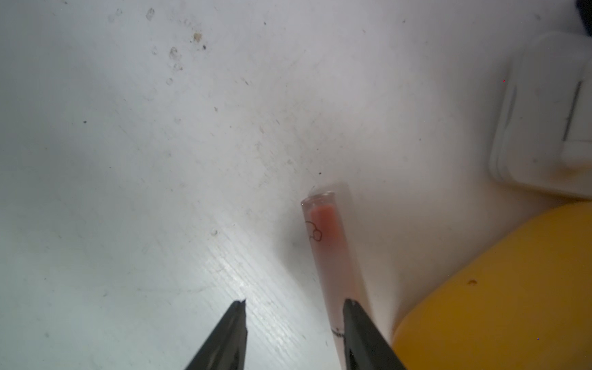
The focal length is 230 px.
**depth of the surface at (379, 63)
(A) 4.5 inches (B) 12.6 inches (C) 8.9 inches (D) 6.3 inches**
A

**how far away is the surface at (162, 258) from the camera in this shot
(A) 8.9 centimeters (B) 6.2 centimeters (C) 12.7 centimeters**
C

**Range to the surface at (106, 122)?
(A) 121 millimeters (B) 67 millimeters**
A

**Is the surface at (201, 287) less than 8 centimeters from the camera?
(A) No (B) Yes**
A

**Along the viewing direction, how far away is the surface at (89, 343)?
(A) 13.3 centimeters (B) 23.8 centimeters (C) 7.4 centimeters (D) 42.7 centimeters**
A

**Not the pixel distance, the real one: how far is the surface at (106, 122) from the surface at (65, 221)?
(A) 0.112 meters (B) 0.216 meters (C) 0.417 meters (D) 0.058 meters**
D

